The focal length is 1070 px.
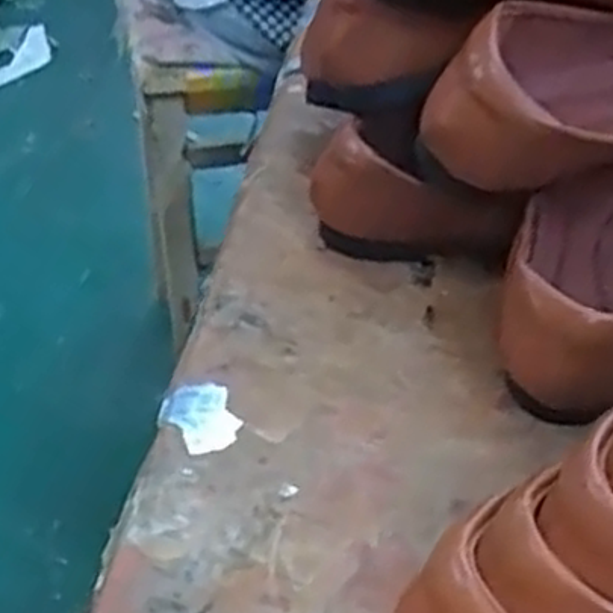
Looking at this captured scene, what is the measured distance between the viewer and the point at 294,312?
51.5 cm

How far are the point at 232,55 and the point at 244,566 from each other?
0.88m

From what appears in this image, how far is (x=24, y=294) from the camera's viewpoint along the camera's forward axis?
175.0 centimetres

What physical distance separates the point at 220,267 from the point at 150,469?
14.7 cm

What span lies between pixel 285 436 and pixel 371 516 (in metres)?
0.06

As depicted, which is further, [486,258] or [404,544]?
[486,258]

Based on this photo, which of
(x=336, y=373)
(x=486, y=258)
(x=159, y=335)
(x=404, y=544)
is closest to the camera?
(x=404, y=544)

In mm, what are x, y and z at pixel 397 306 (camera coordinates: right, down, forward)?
(44, 0, 520)

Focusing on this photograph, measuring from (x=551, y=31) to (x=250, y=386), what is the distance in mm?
206

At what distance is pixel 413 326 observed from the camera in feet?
1.67

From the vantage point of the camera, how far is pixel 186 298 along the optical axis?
1.40 meters

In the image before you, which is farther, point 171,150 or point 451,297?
point 171,150

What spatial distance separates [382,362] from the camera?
487 mm

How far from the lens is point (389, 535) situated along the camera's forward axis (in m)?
0.40

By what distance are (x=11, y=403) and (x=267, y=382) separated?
114.4 cm

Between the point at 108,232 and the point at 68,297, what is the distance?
0.15 m

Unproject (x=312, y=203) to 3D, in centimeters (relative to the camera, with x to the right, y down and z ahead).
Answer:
(0.4, -5.4, 57.3)

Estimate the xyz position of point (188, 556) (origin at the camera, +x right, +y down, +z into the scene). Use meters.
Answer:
(-0.044, 0.094, 0.400)

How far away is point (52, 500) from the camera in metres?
1.36

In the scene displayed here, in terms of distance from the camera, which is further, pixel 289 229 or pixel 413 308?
pixel 289 229

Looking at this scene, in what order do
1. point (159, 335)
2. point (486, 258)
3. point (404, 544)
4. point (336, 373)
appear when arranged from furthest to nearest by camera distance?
point (159, 335) > point (486, 258) > point (336, 373) > point (404, 544)

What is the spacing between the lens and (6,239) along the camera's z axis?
1873 millimetres

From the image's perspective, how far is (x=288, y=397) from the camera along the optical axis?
467mm
